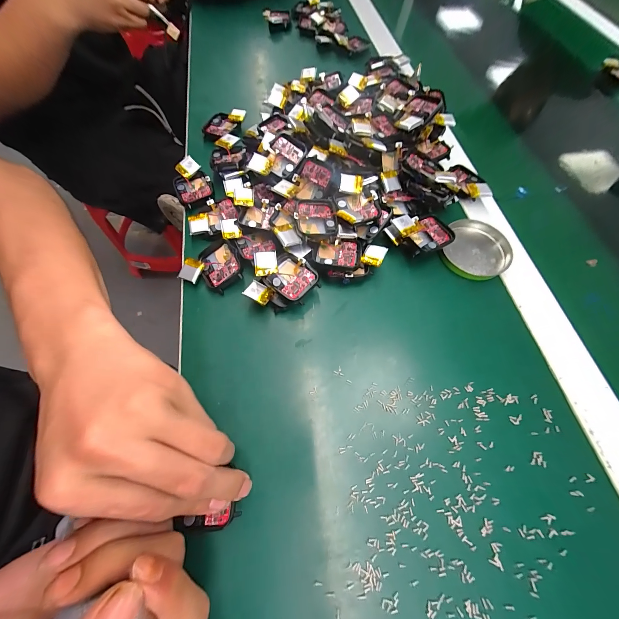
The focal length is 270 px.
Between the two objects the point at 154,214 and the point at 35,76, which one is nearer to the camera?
the point at 35,76

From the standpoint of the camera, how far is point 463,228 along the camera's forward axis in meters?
0.277

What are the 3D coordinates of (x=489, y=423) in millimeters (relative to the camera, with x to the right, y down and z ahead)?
(135, 85, 201)

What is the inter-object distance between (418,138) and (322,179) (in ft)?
0.388

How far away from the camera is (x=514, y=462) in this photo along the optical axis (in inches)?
7.52

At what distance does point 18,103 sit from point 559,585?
84.8 centimetres

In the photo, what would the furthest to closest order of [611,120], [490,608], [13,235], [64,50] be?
[611,120] → [64,50] → [13,235] → [490,608]

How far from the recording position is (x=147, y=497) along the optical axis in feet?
0.427

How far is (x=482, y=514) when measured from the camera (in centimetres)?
17.8

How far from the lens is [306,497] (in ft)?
0.598

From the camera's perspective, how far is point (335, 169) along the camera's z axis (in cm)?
25.2

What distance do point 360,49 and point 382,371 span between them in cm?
49.9

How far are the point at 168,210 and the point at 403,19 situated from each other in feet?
4.492

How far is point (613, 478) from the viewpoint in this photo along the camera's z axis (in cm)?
18.9

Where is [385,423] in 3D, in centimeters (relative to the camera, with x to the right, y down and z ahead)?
(5.7, 8.5, 20.1)

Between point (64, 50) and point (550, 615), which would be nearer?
point (550, 615)

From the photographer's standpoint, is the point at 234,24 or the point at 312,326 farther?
the point at 234,24

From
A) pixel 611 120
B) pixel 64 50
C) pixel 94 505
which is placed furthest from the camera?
pixel 611 120

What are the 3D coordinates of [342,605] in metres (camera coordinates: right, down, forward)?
(0.019, 0.175, 0.159)

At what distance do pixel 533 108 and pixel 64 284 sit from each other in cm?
149.0

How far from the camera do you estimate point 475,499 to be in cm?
18.1

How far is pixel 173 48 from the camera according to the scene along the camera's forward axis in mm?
556

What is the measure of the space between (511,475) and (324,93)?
0.394 m
